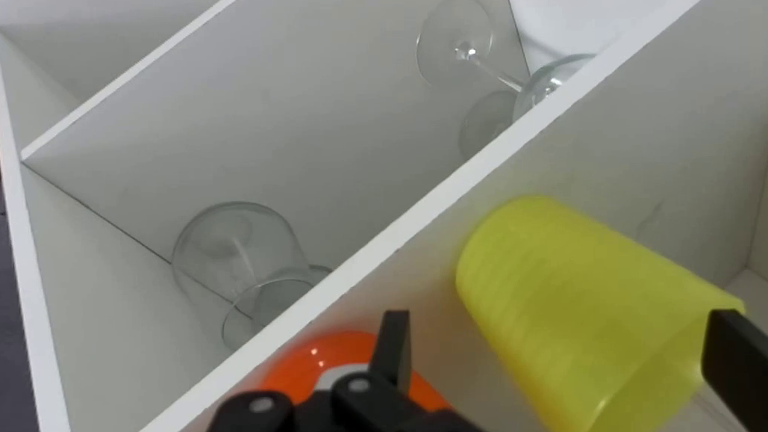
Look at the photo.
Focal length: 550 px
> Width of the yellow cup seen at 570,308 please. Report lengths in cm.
6.7 cm
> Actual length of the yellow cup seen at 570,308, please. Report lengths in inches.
3.8 in
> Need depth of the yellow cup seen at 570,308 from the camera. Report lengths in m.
0.175 m
